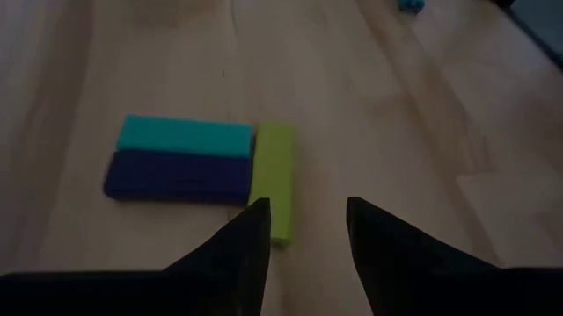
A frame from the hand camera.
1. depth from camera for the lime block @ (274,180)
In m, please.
Close to 0.163 meters.
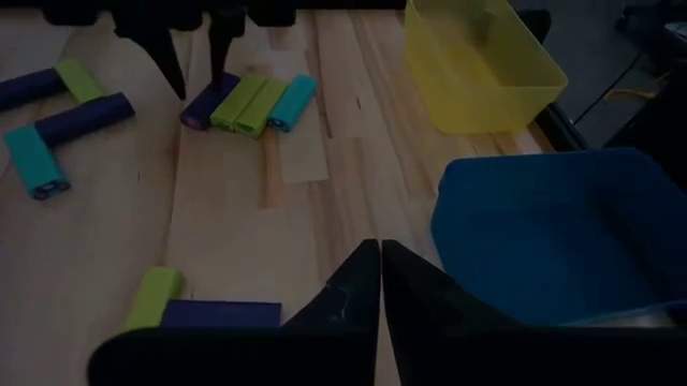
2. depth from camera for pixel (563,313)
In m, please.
Close to 0.268 meters.
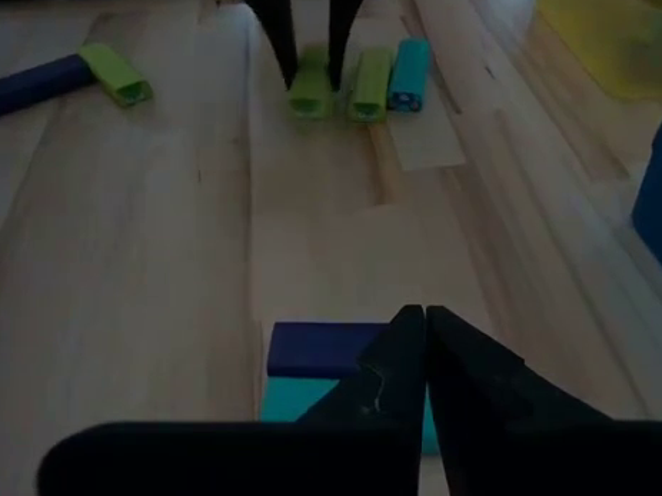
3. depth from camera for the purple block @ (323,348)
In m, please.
Close to 0.199 meters.
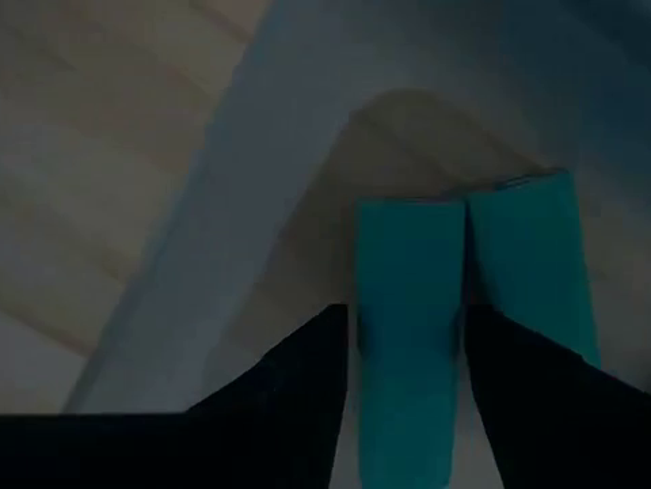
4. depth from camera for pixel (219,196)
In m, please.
Close to 0.119 meters.
